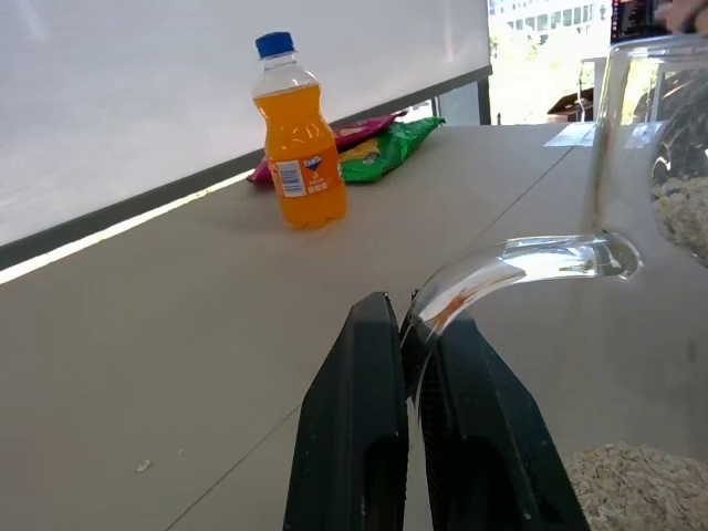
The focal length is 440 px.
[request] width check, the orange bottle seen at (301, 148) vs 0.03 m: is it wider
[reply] Yes
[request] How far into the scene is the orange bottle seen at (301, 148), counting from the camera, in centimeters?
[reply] 38 cm
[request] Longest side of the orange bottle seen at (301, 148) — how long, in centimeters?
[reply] 17 cm
